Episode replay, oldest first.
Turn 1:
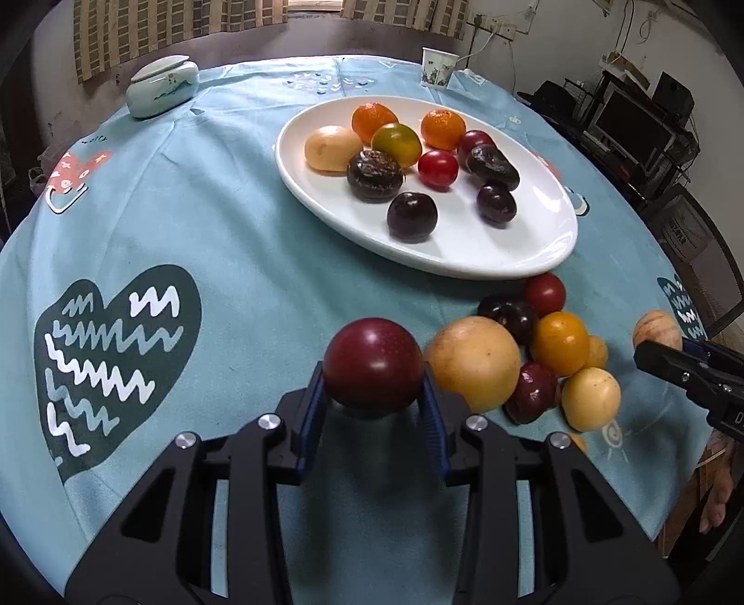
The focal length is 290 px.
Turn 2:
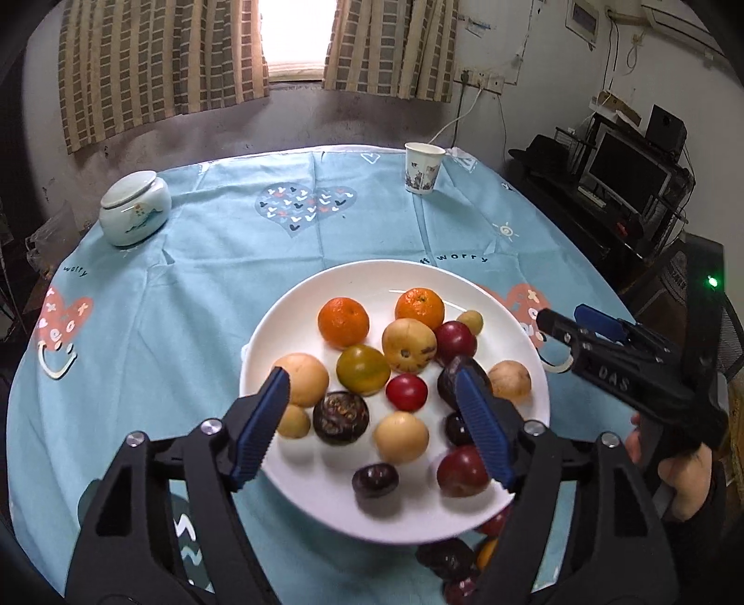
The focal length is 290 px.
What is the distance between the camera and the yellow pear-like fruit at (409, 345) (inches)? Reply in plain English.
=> Roughly 8.6 inches.
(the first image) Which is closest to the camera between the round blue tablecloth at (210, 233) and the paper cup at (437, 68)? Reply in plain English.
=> The round blue tablecloth sits closer.
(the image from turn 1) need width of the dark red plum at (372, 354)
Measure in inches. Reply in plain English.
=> Just about 1.4 inches.
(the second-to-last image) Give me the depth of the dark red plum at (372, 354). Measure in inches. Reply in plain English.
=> Close to 3.7 inches.
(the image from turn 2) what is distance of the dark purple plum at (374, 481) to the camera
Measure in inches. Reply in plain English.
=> 6.1 inches or so.
